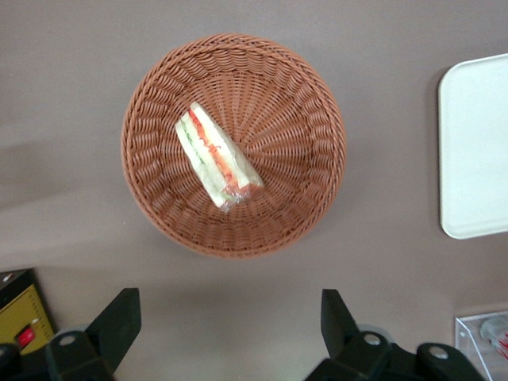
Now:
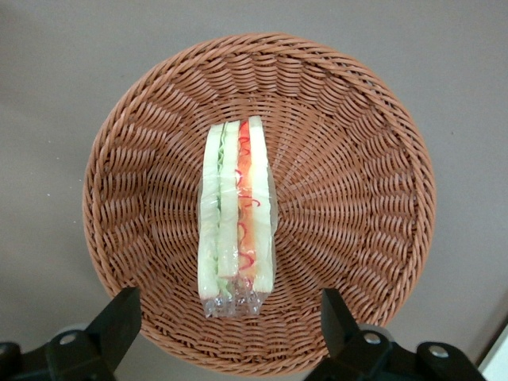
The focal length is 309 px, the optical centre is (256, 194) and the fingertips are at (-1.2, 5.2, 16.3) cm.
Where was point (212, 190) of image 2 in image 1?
[194, 157]
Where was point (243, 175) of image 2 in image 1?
[204, 138]
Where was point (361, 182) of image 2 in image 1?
[296, 111]
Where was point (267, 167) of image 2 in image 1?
[214, 126]
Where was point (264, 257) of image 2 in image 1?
[235, 169]
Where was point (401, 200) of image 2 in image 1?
[320, 114]
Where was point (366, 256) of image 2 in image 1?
[314, 161]
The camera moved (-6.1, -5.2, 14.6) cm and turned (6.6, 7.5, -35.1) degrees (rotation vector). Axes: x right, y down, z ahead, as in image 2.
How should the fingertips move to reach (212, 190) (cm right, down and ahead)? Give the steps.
In image 1: (194, 157)
Lens distortion: small
Without the rotation = (194, 157) rotated by (-6.6, -7.5, 35.1) degrees = (177, 149)
Shift in y = 149 - 190 = -41 px
Pixels from centre = 149 - 194 = -45 px
Depth = (focal length * move down - pixels from centre * move ahead) / shift = (309 * (-5.2) - (-45) * 14.6) / (-41) = (-1606.8 - (-657)) / (-41) = -949.8 / (-41) = 23.2 cm
Right of the camera = (x - centre x) * depth / focal length = (212 - 256) * 23.2 / 309 = -3.3 cm
Down from the camera = (y - centre y) * depth / focal length = (190 - 194) * 23.2 / 309 = -0.3 cm
Offset = (right, down, depth) - fingertips = (-3.3, -0.3, 23.2) - (-1.2, 5.2, 16.3) = (-2.1, -5.5, 6.9) cm
Between the fingers? no
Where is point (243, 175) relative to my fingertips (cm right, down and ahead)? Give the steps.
In image 1: (204, 138)
Lens distortion: small
Without the rotation = (204, 138) rotated by (-6.6, -7.5, 35.1) degrees = (197, 139)
Shift in x = 197 - 243 = -46 px
Pixels from centre = 197 - 256 = -59 px
Depth = (focal length * move right - pixels from centre * move ahead) / shift = (309 * (-6.1) - (-59) * 14.6) / (-46) = (-1884.9 - (-861.4)) / (-46) = -1023.5 / (-46) = 22.2 cm
Right of the camera = (x - centre x) * depth / focal length = (243 - 256) * 22.2 / 309 = -0.9 cm
Down from the camera = (y - centre y) * depth / focal length = (175 - 194) * 22.2 / 309 = -1.4 cm
Offset = (right, down, depth) - fingertips = (-0.9, -1.4, 22.2) - (-1.2, 5.2, 16.3) = (0.3, -6.6, 5.9) cm
Between the fingers? no
